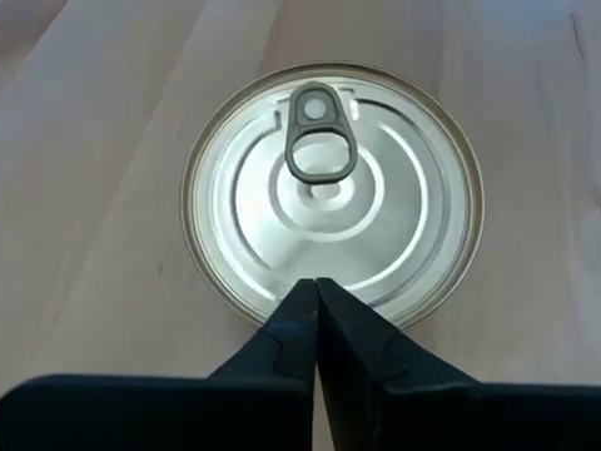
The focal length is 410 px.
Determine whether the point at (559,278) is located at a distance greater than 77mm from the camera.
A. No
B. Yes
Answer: B
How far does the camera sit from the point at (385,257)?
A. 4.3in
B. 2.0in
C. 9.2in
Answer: A
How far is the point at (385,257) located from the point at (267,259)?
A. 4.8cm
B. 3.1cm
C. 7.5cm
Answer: B
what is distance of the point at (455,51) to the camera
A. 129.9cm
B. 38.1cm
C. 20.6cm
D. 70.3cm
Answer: C
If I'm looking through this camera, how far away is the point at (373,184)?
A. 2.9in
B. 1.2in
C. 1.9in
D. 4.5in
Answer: D
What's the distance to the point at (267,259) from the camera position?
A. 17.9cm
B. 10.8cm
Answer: B
